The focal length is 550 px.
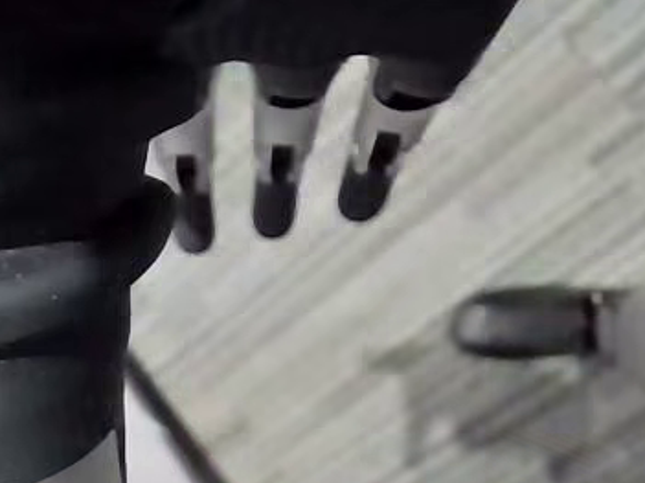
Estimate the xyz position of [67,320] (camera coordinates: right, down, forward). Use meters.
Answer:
(-0.026, 0.008, 0.053)

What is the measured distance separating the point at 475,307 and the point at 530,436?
133 millimetres

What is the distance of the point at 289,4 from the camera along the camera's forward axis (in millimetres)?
81

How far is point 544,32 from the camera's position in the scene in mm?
576

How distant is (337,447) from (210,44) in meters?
0.57

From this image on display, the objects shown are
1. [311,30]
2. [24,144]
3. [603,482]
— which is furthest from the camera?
[603,482]

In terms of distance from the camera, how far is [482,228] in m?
0.57

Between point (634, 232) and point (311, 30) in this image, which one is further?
point (634, 232)

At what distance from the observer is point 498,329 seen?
0.54 meters

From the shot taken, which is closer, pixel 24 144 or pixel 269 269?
pixel 24 144

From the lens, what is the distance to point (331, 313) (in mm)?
599

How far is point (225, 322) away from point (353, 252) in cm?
16.6

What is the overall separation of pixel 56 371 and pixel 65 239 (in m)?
0.01

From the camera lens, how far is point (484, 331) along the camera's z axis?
54.6cm

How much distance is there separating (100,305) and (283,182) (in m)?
0.12

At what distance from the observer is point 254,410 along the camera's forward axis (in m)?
0.61

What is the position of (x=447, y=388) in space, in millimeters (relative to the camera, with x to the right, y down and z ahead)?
(123, 148, 567)

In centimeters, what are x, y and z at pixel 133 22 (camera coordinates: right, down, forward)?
(-1.8, -2.0, 5.2)

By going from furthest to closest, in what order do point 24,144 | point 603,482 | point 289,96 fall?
point 603,482, point 289,96, point 24,144

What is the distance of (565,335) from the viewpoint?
1.719ft

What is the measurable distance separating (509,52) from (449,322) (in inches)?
10.29

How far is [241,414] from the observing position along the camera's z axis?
611 millimetres

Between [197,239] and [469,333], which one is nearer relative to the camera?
[197,239]
